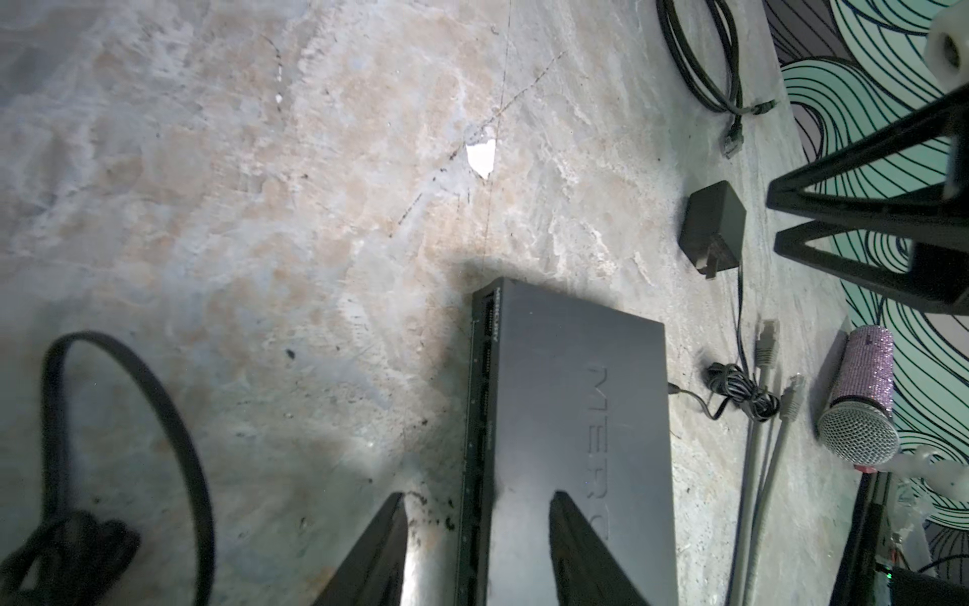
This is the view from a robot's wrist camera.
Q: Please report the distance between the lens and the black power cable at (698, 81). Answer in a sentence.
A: Seen from the camera, the black power cable at (698, 81) lies at a depth of 29.4 cm.
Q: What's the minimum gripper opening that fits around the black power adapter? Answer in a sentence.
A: The black power adapter measures 5.4 cm across.
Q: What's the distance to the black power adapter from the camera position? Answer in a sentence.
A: The black power adapter lies at roughly 22.4 cm from the camera.
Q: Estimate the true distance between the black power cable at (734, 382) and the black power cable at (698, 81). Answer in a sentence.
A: The black power cable at (698, 81) lies at a distance from the black power cable at (734, 382) of about 23.9 cm.
